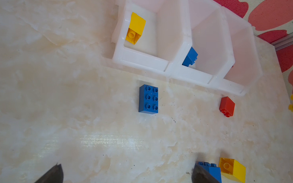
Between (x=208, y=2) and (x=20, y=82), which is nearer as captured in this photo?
(x=20, y=82)

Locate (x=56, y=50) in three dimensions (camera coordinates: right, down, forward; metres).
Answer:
(-0.150, -0.064, 0.205)

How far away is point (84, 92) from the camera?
213 millimetres

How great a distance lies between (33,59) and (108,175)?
0.21m

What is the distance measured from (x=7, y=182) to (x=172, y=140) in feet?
0.87

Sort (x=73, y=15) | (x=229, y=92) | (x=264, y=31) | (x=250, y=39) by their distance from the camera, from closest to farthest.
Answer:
1. (x=73, y=15)
2. (x=229, y=92)
3. (x=250, y=39)
4. (x=264, y=31)

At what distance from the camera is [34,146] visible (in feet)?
0.52

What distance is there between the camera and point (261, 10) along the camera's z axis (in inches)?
22.48

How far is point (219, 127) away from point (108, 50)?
318 mm

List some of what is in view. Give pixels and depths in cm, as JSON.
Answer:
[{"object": "blue six-stud brick", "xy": [148, 99], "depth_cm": 24.9}]

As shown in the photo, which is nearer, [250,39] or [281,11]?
[250,39]

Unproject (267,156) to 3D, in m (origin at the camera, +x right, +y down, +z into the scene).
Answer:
(0.342, 0.178, 0.438)

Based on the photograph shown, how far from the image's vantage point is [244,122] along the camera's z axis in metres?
0.43

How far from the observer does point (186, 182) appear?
27.3 cm

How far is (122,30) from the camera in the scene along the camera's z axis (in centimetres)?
20.2

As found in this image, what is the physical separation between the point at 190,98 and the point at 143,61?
15.8 centimetres

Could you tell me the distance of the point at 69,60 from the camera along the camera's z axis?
212 mm

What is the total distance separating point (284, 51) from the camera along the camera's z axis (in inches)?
28.48
